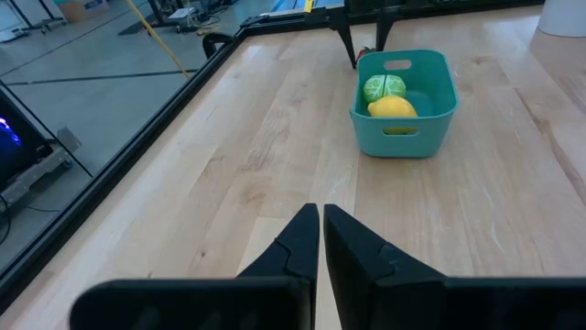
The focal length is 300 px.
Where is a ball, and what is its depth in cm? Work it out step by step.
Pixel: (383, 87)
Edges: (363, 90), (404, 84)
Apparent size = sqrt((404 - 363)^2 + (90 - 84)^2) = 41 px
True size: about 5.1 cm
Depth = focal length * true size / apparent size = 300 * 5.1 / 41 = 37.3 cm
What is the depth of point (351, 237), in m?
0.077
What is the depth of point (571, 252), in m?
0.219
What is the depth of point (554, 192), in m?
0.259
